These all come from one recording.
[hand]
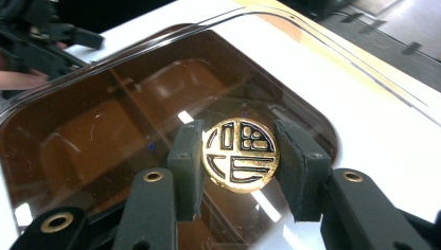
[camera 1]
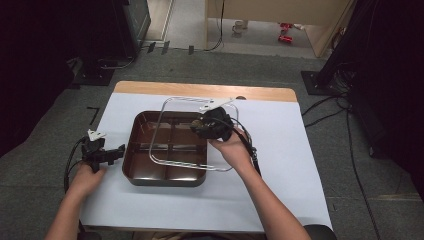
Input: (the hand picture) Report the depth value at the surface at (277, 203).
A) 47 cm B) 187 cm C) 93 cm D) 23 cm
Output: D)
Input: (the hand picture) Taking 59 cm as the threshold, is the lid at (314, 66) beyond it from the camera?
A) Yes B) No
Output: B)
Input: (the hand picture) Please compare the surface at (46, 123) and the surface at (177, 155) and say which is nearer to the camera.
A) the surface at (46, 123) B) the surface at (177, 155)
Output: B)
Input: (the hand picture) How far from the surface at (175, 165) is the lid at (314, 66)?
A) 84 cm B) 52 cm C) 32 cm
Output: C)
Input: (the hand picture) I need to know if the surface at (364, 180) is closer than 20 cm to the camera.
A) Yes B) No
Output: A)
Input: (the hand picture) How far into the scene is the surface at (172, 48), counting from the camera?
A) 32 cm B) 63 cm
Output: A)
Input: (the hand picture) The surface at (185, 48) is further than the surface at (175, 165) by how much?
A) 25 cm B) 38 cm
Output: A)
